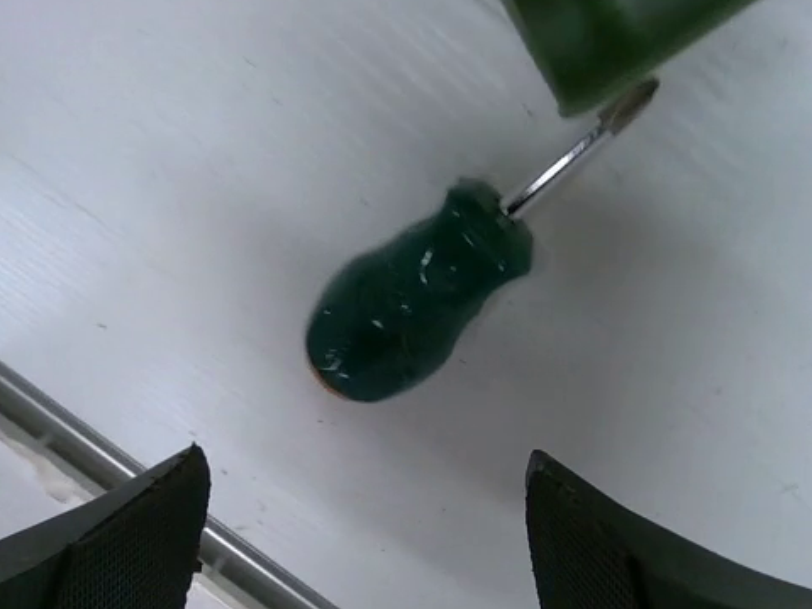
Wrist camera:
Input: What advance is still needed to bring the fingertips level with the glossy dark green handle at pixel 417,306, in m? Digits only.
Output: 0.028
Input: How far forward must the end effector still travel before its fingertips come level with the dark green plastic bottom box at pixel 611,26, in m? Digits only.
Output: 0.055
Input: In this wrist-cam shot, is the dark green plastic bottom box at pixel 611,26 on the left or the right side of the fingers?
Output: right
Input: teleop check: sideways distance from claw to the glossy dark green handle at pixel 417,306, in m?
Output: 0.012 right
